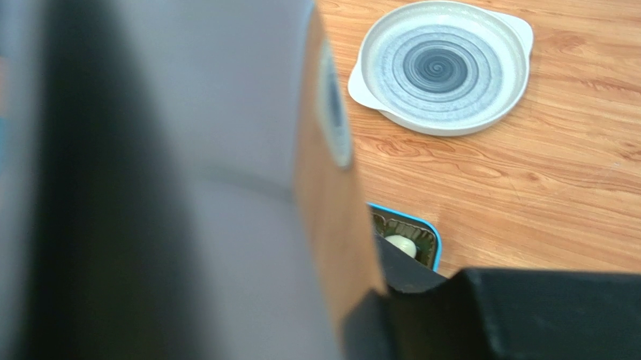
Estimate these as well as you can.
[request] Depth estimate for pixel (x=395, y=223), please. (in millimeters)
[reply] 301 mm
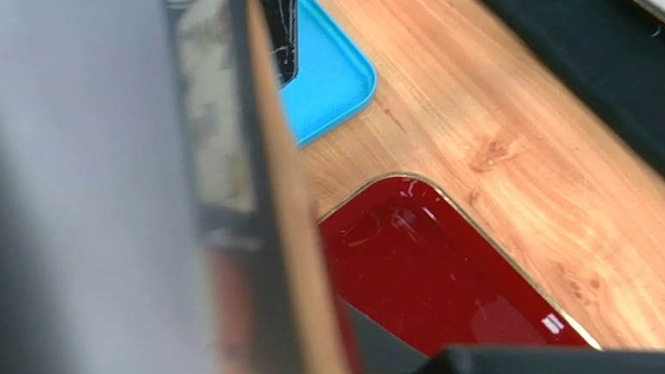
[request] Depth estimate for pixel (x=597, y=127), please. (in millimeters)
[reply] 363 mm
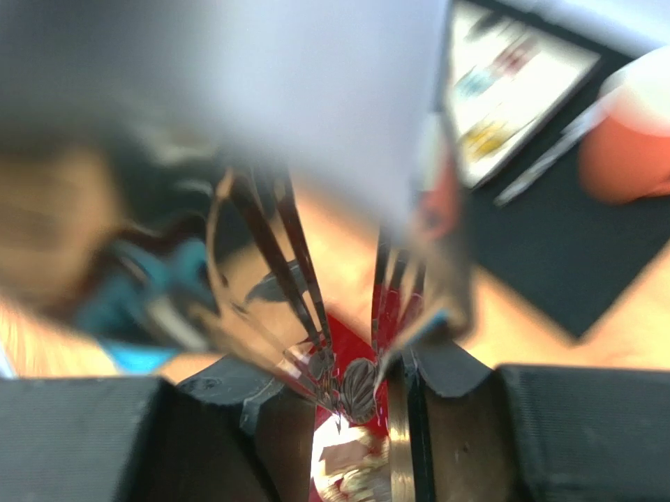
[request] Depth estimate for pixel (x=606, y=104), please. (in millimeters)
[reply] 348 mm
